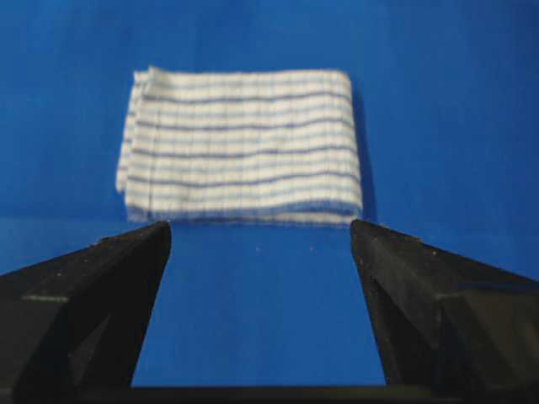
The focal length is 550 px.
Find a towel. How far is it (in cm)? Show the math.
Pixel: (242, 144)
Edge pixels: (121, 146), (367, 149)
Size in pixels = √((367 - 121)² + (149 - 146)²) = 246 px
Physical size ≈ 19.0 cm
Distance = focal length × physical size / size in pixels = 550 × 19.0 / 246 = 42.5 cm
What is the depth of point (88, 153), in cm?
41.9
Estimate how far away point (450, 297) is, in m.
0.089
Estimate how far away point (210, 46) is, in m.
0.481
